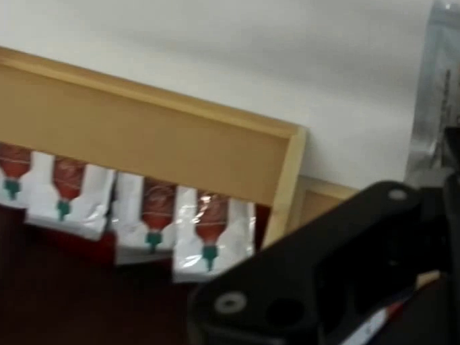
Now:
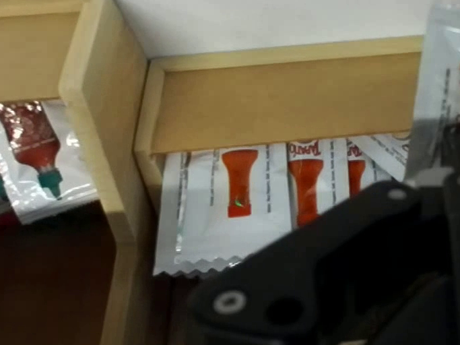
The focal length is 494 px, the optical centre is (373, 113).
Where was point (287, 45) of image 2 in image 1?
hidden
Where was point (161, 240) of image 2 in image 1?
hidden
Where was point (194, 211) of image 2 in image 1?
hidden
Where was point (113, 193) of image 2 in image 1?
hidden
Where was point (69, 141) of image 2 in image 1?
[233, 227]
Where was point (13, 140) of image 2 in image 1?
[198, 215]
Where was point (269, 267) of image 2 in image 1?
on the gripper
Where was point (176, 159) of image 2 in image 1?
hidden
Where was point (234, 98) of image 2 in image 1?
hidden
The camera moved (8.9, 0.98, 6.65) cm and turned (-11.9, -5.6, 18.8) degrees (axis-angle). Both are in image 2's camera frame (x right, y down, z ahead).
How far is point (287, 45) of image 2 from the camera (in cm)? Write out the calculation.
Match in image 1: hidden, so can't triangulate
Depth by eye ≈ 22.6 cm
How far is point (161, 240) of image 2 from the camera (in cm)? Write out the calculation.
Match in image 1: hidden, so can't triangulate
Depth by eye ≈ 19.4 cm
